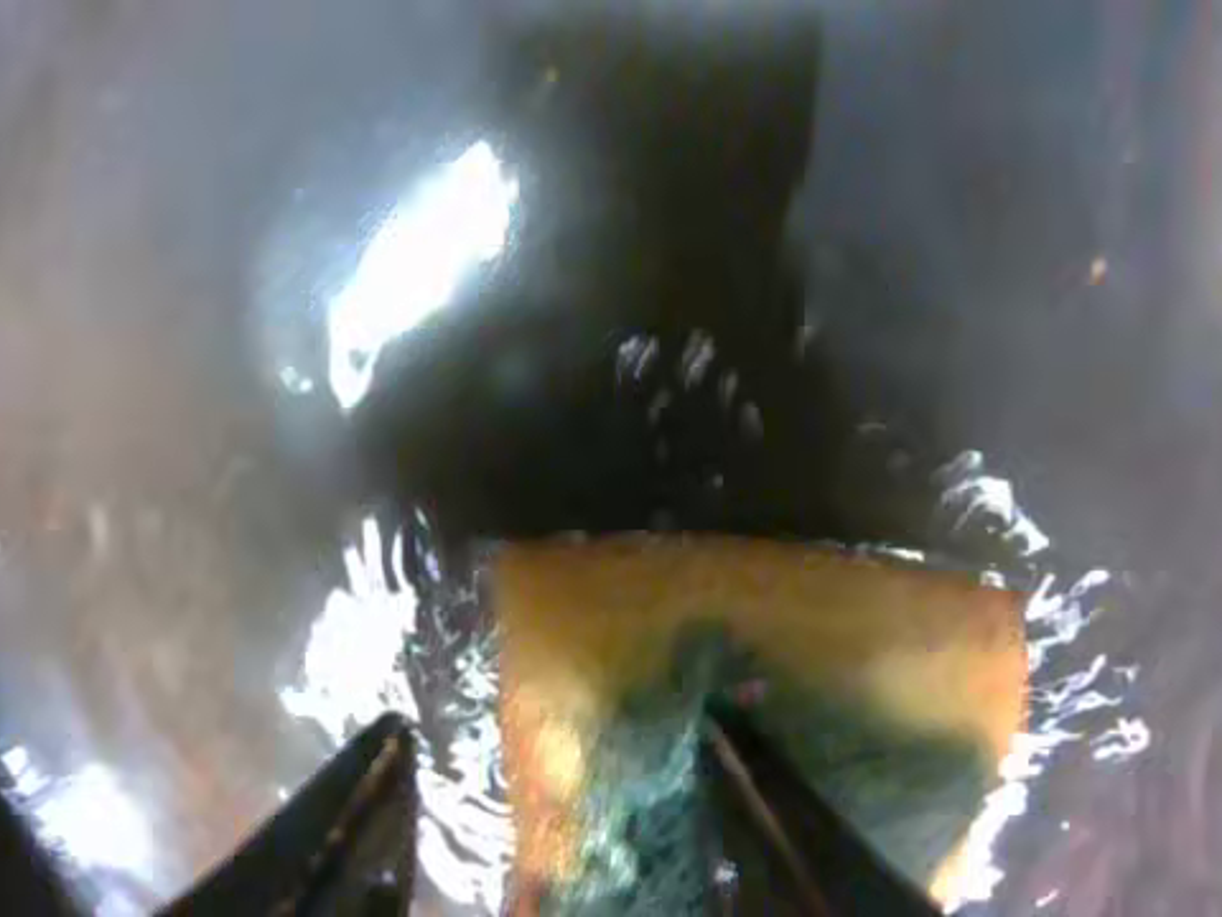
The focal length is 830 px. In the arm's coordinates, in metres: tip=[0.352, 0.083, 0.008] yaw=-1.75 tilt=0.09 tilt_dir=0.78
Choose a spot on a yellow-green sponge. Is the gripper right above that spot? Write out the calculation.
Yellow-green sponge: at (765, 676)
Going straight down, the gripper lands at: (551, 758)
Offset right in the image: about 0.021 m
Offset up in the image: about 0.020 m
Image right, in the arm's axes = (cos(yaw), sin(yaw)) = (cos(-1.75), sin(-1.75)) = (-0.178, -0.984)
Image up, in the arm's axes = (-sin(yaw), cos(yaw)) = (0.984, -0.178)
Move = offset right * image right + offset up * image up = 0.021 * (-0.178, -0.984) + 0.020 * (0.984, -0.178) = (0.016, -0.024) m
Goal = tip + move = (0.352, 0.083) + (0.016, -0.024) = (0.368, 0.059) m
Distance to move = sqrt(0.016^2 + (-0.024)^2) = 0.029 m
Lined up (within 0.02 m)? 0.029 >= 0.02, so no
